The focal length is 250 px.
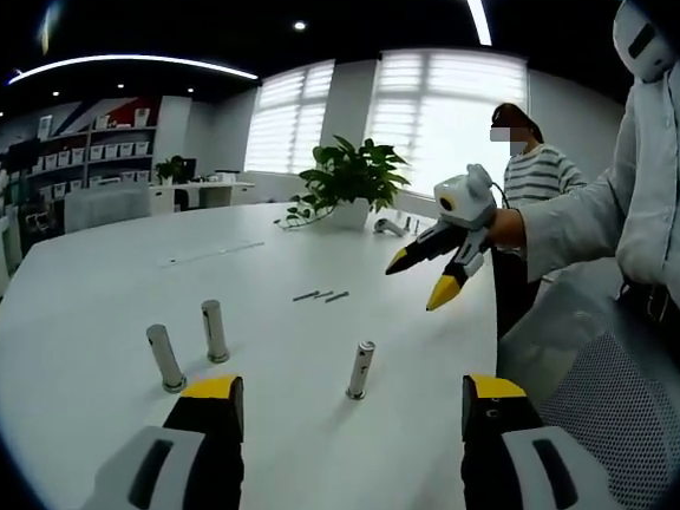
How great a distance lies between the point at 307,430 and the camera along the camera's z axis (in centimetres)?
16.8

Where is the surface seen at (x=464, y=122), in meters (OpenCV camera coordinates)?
(1.247, -1.381, 2.061)

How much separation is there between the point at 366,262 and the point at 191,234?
1.684 ft

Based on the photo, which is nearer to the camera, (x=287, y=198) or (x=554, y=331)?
(x=554, y=331)

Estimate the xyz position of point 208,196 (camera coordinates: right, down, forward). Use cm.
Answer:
(-203.1, -92.7, 341.0)

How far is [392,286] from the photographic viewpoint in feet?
1.605

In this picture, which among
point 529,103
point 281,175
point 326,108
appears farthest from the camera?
point 281,175

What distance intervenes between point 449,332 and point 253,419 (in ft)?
0.983

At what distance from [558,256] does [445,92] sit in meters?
2.672

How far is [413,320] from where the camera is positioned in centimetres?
36.7

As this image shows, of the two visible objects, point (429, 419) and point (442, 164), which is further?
point (442, 164)

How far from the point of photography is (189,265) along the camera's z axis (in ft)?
1.455

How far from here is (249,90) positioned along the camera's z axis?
3823 mm

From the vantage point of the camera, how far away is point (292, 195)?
3.543m

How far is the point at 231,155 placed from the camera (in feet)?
13.978

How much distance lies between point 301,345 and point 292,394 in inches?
3.10

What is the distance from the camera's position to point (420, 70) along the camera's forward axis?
2175mm

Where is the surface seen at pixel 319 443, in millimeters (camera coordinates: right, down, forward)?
(-18, 149, 157)

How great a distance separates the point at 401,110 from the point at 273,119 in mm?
2241

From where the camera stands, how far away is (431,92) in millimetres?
2180

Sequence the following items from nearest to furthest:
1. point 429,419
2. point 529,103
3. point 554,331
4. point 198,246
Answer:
point 429,419 → point 554,331 → point 198,246 → point 529,103

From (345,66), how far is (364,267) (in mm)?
3311

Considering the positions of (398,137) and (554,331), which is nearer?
(554,331)
